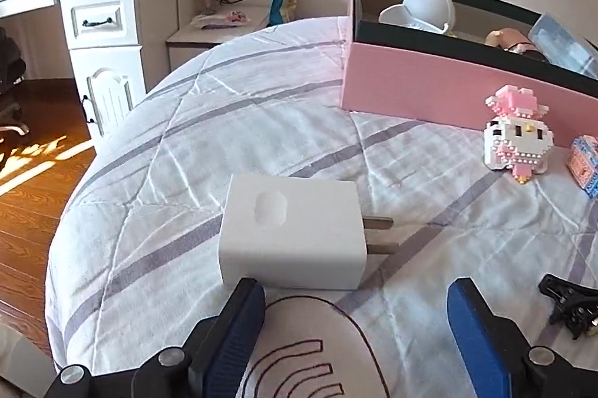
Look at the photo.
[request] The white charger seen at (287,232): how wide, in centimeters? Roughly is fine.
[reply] 5 centimeters.
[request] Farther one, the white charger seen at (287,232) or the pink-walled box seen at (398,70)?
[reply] The pink-walled box.
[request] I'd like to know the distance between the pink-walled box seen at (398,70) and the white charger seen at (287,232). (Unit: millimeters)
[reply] 136 millimeters.
